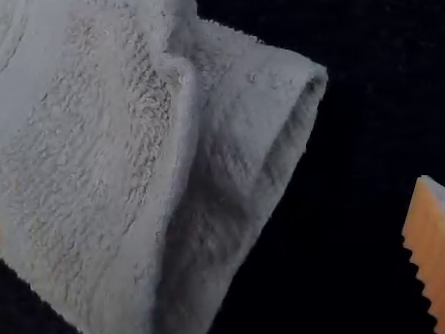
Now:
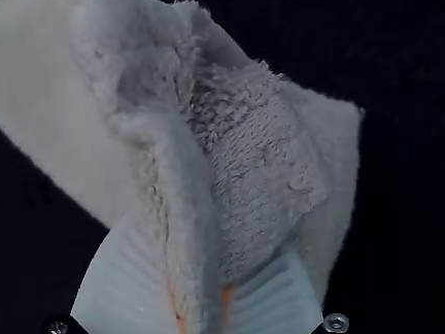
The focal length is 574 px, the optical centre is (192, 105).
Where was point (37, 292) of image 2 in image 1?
out of view
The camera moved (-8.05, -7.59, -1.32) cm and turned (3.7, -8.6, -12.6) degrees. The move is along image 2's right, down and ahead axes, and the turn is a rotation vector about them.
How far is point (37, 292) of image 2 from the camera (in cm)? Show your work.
Match in image 1: out of view, so can't triangulate
Depth ≈ 26.3 cm
